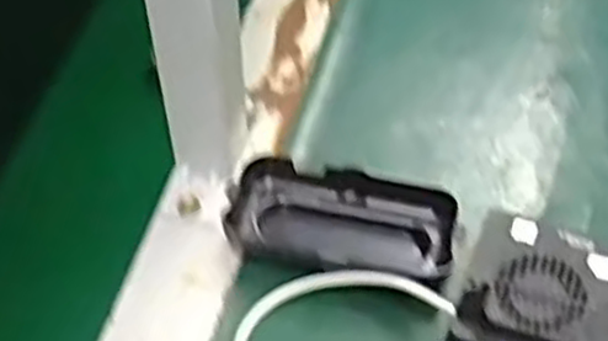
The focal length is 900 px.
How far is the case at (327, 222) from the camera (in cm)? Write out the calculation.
Edges: (230, 202), (453, 239)
Physical size ≈ 11.1 cm
Size in the image = sqrt((453 - 230)^2 + (239 - 202)^2) = 226 px
Depth = focal length * physical size / size in the image = 900 * 11.1 / 226 = 44.2 cm
